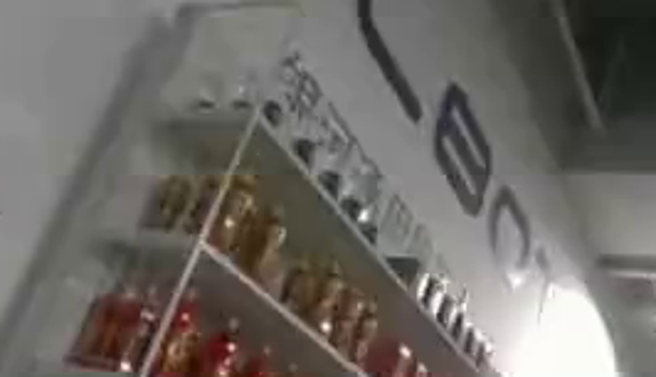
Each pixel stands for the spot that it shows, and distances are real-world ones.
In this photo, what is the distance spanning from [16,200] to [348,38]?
1.485 m

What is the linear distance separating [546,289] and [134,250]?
3765 millimetres

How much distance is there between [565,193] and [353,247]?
3.366 m

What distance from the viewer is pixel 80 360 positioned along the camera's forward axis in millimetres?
1956

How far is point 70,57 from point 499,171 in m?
2.785

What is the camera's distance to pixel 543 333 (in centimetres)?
521.8

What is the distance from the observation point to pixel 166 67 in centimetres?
228.8

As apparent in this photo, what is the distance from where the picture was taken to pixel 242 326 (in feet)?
7.210

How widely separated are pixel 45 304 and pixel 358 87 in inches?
61.49

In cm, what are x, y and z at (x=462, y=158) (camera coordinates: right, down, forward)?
(67.2, -14.5, 405.1)

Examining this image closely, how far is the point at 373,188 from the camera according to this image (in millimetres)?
3278

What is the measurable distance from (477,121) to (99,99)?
7.842 feet

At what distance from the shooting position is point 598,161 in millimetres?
5307

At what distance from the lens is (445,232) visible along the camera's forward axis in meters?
3.906

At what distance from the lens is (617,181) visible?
5.305m

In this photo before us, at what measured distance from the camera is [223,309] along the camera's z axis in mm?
2131

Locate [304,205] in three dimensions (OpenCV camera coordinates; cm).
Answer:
(-5.7, 5.3, 236.9)

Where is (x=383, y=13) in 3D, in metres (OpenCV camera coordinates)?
(0.232, -0.678, 3.322)
